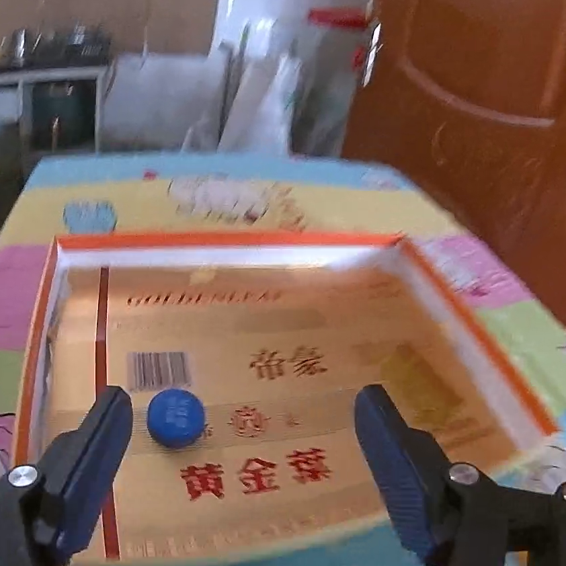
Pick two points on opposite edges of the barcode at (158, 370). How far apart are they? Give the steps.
Physical size ≈ 3.5 cm
Opposite edges: (129, 371), (189, 370)
Size in pixels = √((189 - 129)² + (371 - 370)²) = 60 px
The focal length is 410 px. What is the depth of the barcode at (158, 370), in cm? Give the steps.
Depth = focal length · physical size / size in pixels = 410 · 3.5 / 60 = 23.9 cm
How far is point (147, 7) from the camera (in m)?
1.642
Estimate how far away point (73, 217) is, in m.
0.375
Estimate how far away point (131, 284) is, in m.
0.293
